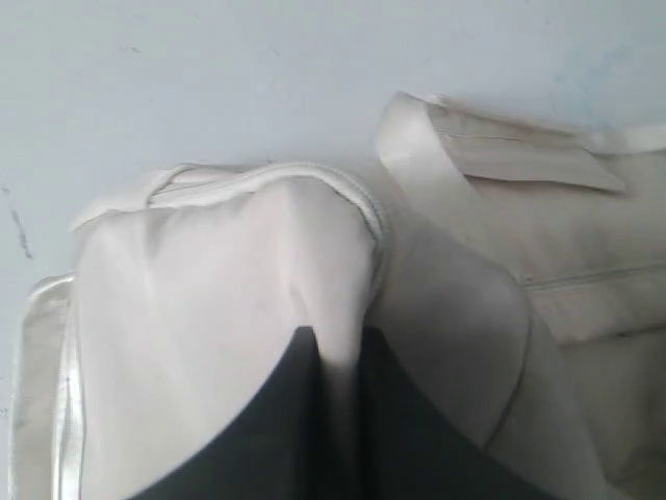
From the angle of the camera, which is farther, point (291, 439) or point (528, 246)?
point (528, 246)

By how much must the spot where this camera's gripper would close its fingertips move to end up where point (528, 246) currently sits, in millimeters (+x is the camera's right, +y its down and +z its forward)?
(111, -21, 174)

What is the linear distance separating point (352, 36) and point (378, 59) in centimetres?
2.5

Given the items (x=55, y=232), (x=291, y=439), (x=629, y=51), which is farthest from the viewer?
(x=629, y=51)

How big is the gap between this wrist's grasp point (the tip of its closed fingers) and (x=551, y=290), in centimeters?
20.4

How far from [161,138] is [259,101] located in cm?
6.6

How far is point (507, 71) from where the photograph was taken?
384 millimetres

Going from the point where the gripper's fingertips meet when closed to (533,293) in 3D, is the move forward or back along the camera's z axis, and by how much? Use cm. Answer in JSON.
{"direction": "forward", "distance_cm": 16.3}

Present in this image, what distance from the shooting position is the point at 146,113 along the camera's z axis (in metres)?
0.310

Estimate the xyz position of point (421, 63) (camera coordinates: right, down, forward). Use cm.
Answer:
(6.5, -11.8, 37.0)

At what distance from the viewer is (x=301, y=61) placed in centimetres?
34.8

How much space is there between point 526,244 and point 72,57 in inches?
11.48

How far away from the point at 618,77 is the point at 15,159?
425 millimetres

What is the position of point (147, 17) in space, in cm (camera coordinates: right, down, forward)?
(-11.9, -13.6, 33.5)

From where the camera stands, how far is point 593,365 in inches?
10.76

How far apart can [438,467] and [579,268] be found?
0.263 metres

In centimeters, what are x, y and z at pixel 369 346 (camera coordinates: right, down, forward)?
(0.8, 2.4, 10.3)

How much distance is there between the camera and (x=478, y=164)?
308 millimetres

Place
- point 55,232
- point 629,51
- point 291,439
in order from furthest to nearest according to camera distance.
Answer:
1. point 629,51
2. point 55,232
3. point 291,439

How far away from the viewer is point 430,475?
0.064 meters

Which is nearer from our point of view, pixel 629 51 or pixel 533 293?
pixel 533 293

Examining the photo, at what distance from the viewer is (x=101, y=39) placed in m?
0.323

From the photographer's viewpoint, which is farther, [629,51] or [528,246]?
[629,51]

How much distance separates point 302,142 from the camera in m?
0.325

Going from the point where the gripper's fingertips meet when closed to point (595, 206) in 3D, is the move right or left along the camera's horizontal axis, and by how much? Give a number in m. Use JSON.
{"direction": "right", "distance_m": 0.160}

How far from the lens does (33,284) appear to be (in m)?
0.261

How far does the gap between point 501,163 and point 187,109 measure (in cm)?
19.5
